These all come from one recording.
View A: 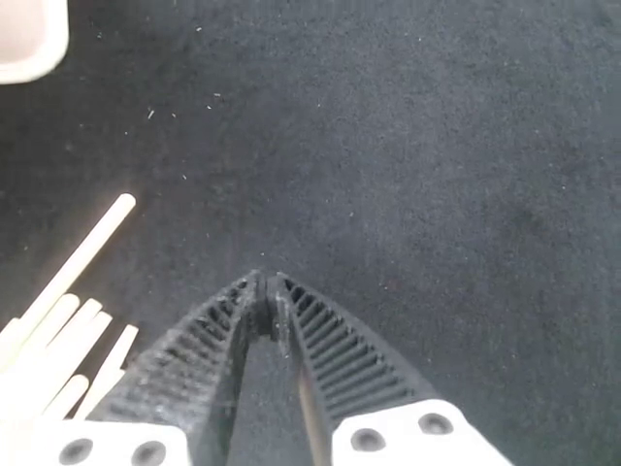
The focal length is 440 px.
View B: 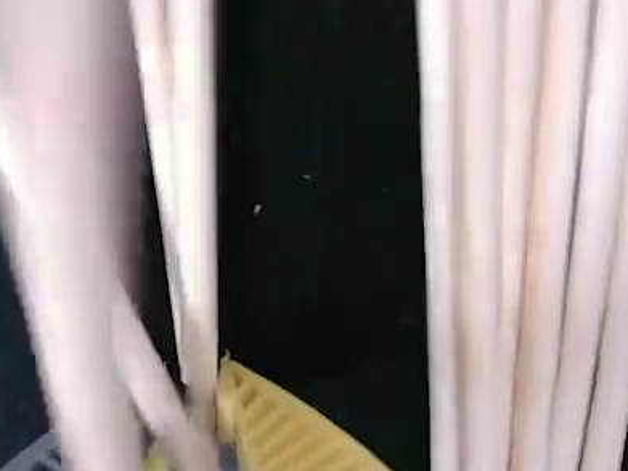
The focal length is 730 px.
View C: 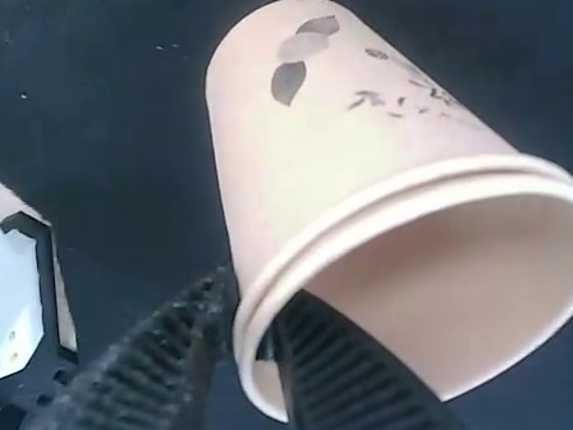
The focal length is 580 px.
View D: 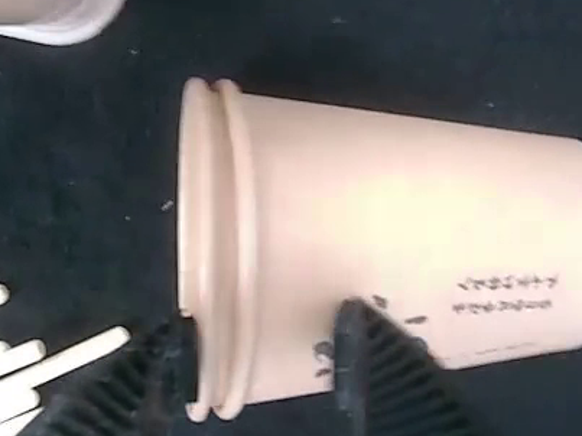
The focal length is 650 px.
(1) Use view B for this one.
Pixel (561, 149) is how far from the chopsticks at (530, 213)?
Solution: About 1.3 centimetres
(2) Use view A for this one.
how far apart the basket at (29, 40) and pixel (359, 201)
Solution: About 13.8 centimetres
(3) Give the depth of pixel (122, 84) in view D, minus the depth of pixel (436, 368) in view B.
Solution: 4.1 centimetres
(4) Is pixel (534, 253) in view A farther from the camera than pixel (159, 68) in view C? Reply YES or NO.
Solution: NO
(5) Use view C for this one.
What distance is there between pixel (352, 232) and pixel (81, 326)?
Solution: About 18.5 centimetres
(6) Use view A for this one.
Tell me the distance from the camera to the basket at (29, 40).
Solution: About 16.6 centimetres
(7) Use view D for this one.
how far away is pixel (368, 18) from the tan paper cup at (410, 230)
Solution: About 5.8 centimetres
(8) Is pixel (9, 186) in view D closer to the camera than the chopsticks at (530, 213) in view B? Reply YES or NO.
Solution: NO
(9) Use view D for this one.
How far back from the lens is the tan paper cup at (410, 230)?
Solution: About 14.0 centimetres
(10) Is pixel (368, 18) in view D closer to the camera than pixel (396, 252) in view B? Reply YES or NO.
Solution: NO
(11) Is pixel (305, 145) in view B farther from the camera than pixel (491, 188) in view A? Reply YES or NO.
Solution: NO
